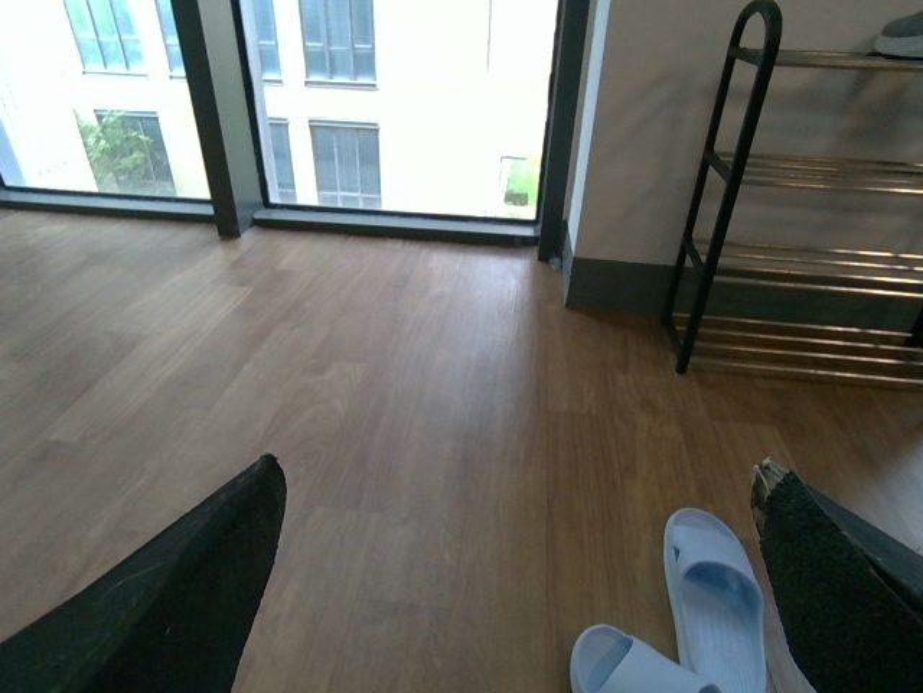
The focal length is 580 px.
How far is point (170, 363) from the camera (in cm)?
105.6
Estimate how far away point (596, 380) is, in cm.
101.2
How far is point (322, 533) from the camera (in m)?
0.729
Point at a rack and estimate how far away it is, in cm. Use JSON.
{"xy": [876, 352], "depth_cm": 112.1}
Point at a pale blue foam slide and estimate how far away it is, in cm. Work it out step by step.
Position in the image: (716, 598)
Endpoints: (671, 607), (761, 595)
Size in pixels = √((761 − 671)² + (607 − 595)²) = 91 px
True size ≈ 10.0 cm
Distance from the camera = focal length × true size ÷ size in pixels = 580 × 10.0 ÷ 91 = 63.7 cm
